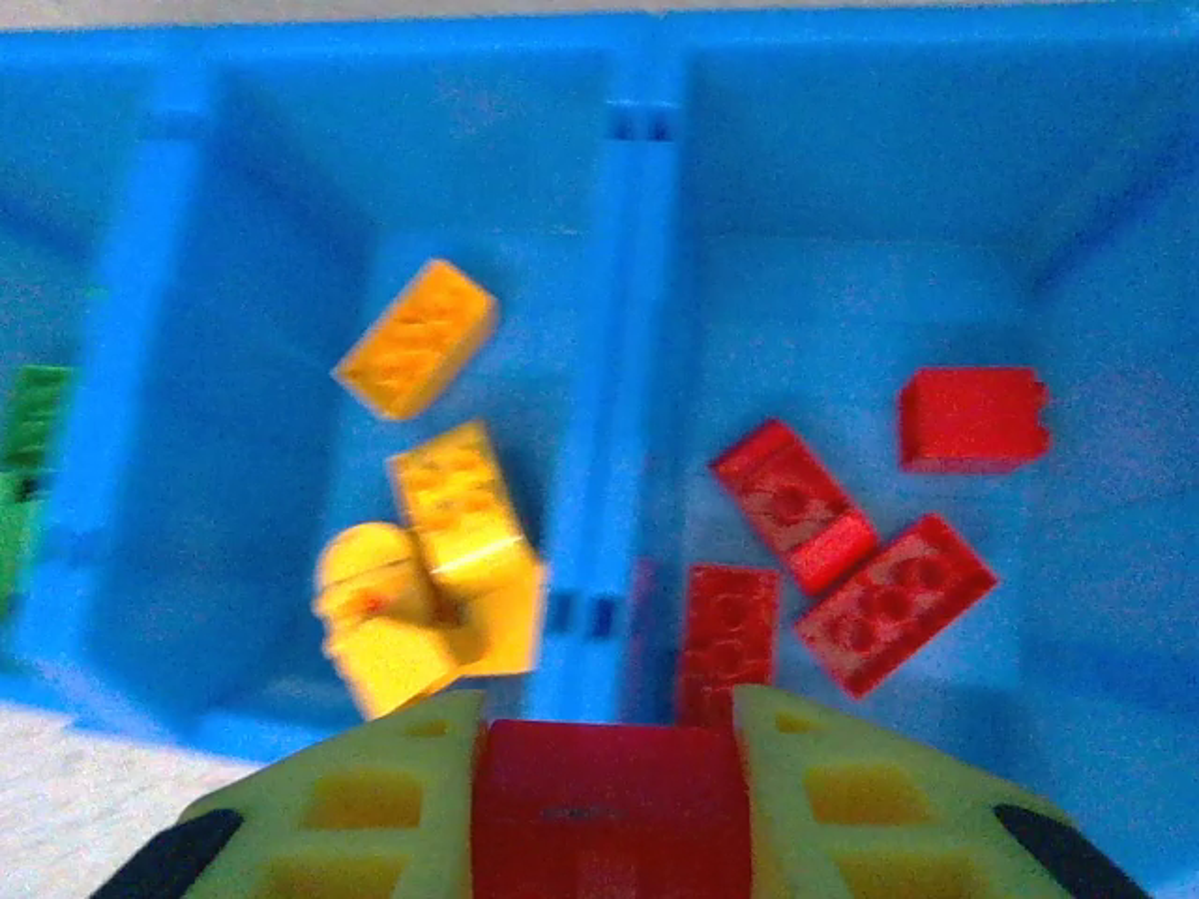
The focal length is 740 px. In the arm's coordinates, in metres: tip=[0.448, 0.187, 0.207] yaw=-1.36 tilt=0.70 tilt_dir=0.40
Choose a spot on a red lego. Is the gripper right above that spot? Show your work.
Red lego: pixel (926, 579)
Spot straight below the gripper: (613, 729)
Error right in the picture ≈ 0.084 m
Error up in the picture ≈ 0.028 m
Picture right, in the arm's axes = (cos(yaw), sin(yaw)) = (cos(-1.36), sin(-1.36)) = (0.209, -0.978)
Picture up, in the arm's axes = (-sin(yaw), cos(yaw)) = (0.978, 0.209)
Move = error right × picture right + error up × picture up = 0.084 × (0.209, -0.978) + 0.028 × (0.978, 0.209) = (0.045, -0.076) m
New position = tip + move = (0.448, 0.187) + (0.045, -0.076) = (0.493, 0.111) m
Distance to move = √(0.045² + (-0.076)²) = 0.088 m
Lined up (within 0.02 m)? 0.088 ≥ 0.02, so no
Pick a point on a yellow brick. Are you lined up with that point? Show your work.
Yellow brick: pixel (418, 345)
Spot straight below the gripper: (613, 729)
Error right in the picture ≈ -0.105 m
Error up in the picture ≈ 0.126 m
Picture right, in the arm's axes = (cos(yaw), sin(yaw)) = (cos(-1.36), sin(-1.36)) = (0.209, -0.978)
Picture up, in the arm's axes = (-sin(yaw), cos(yaw)) = (0.978, 0.209)
Move = error right × picture right + error up × picture up = -0.105 × (0.209, -0.978) + 0.126 × (0.978, 0.209) = (0.101, 0.129) m
New position = tip + move = (0.448, 0.187) + (0.101, 0.129) = (0.549, 0.316) m
Distance to move = √(0.101² + 0.129²) = 0.164 m
Lined up (within 0.02 m)? 0.164 ≥ 0.02, so no
